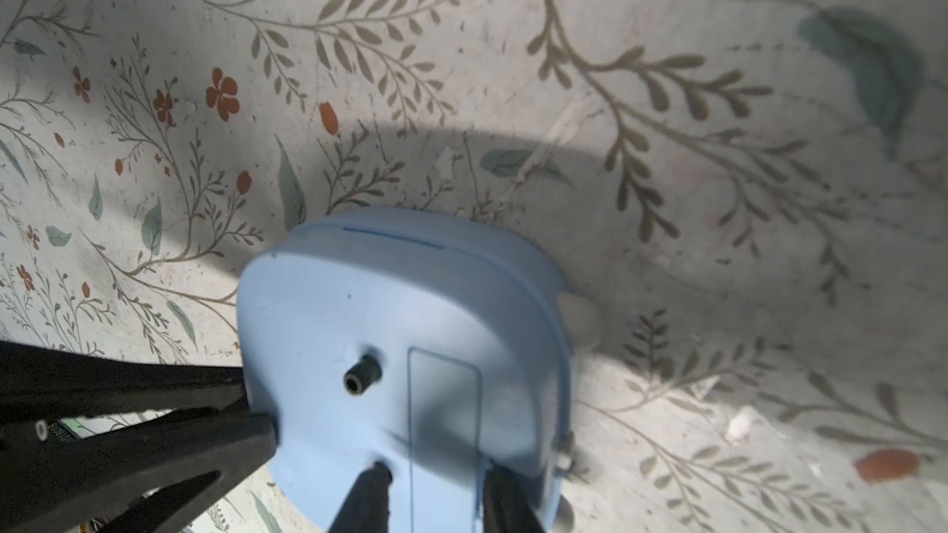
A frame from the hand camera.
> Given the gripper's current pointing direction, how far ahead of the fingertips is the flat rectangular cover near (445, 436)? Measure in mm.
Approximately 7 mm
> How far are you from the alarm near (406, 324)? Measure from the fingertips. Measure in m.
Approximately 0.036 m
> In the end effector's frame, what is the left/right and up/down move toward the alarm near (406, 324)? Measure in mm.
7 mm to the left and 33 mm up
